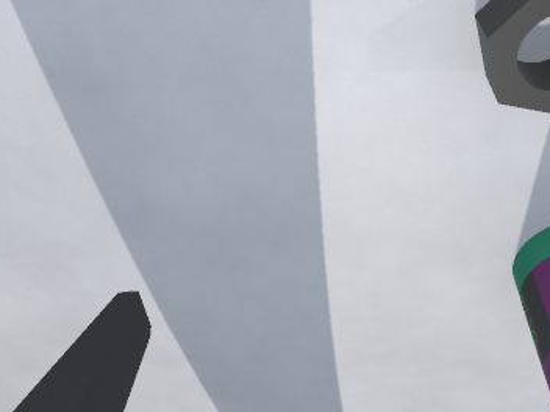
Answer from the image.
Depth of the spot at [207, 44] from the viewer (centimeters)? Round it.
about 18 cm

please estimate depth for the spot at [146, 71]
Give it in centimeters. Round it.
about 19 cm

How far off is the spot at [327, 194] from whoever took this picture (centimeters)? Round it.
about 21 cm

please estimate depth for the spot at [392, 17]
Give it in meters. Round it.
about 0.16 m

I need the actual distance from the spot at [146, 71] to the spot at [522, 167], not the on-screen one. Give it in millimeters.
about 146 mm

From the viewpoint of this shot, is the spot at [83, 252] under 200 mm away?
no

